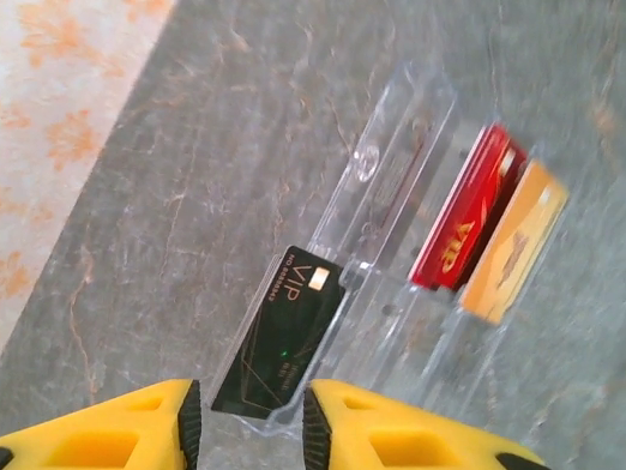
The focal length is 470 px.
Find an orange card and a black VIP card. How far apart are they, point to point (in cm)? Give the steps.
Orange card: pixel (540, 198), depth ≈ 25.7 cm
Black VIP card: pixel (302, 296), depth ≈ 23.8 cm
Gap across the image ≈ 14.2 cm
Depth gap = 25.7 - 23.8 = 1.9 cm
Straight-line distance = √(gap across the image² + depth gap²) = √(14.2² + 1.9²) = 14.3 cm
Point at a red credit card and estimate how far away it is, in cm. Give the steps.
Position in the image: (488, 176)
Opposite edges: (433, 288), (509, 137)
Size in the image = √((509 - 433)² + (288 - 137)²) = 169 px
Physical size ≈ 8.8 cm
Depth = focal length × physical size / size in the image = 470 × 8.8 / 169 = 24.5 cm
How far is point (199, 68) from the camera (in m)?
0.406
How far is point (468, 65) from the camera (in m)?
0.312
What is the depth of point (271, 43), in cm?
37.9
